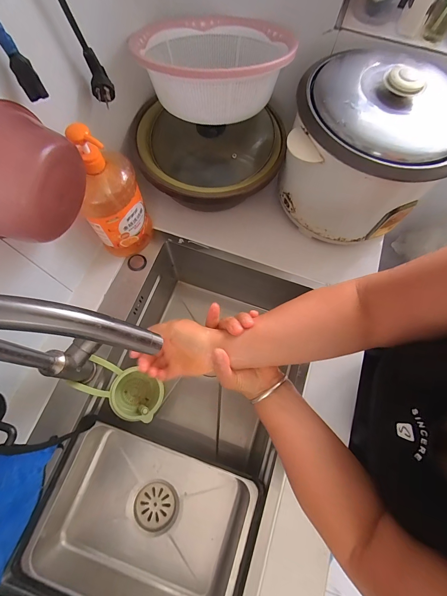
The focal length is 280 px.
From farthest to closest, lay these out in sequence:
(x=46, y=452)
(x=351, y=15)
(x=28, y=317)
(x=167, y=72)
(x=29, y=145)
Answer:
(x=351, y=15), (x=167, y=72), (x=46, y=452), (x=29, y=145), (x=28, y=317)

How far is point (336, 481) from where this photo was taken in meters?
0.319

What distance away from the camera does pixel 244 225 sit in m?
0.695

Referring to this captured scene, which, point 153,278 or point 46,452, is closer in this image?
point 46,452

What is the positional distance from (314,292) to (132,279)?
39.5cm

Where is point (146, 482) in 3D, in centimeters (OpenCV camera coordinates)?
(-15.4, 36.9, 55.2)

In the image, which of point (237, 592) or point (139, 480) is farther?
point (139, 480)

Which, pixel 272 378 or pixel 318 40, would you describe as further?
pixel 318 40

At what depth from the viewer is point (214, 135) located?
0.563 metres

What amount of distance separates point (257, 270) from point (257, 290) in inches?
3.67

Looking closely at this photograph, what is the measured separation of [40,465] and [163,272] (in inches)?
20.59

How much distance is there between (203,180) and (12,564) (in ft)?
2.596

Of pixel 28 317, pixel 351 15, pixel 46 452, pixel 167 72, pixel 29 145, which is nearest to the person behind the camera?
pixel 28 317

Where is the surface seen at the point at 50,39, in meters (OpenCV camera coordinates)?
(-0.224, -0.335, 0.358)

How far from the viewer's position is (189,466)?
56.1 cm

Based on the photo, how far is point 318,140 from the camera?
1.419ft

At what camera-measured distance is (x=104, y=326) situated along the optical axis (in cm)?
21.6

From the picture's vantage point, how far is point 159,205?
636mm

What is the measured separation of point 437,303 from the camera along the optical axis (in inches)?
10.30

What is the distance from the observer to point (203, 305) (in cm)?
79.6

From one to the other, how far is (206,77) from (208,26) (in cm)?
27.1

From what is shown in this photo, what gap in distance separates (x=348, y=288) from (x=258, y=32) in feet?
1.820

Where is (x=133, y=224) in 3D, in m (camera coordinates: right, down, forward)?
(-0.174, -0.144, 0.538)
